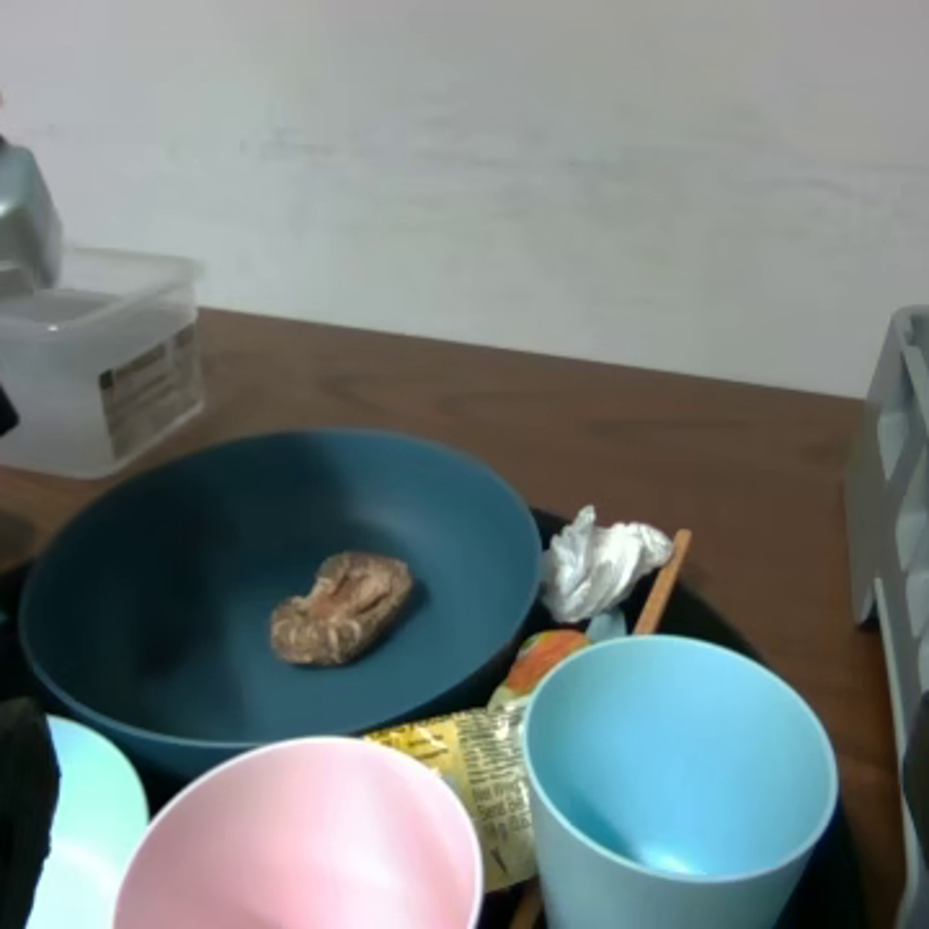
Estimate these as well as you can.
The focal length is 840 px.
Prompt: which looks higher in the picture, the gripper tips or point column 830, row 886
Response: the gripper tips

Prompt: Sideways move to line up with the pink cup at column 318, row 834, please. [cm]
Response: 4.1cm to the left

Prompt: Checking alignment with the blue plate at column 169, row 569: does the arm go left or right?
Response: left

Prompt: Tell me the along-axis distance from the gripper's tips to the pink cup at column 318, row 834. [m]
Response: 0.081m

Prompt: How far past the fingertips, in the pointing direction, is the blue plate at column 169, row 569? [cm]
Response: 25.3cm

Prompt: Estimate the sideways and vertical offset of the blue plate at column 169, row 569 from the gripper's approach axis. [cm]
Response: 14.4cm to the left, 13.2cm down

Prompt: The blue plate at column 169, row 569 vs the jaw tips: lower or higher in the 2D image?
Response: higher

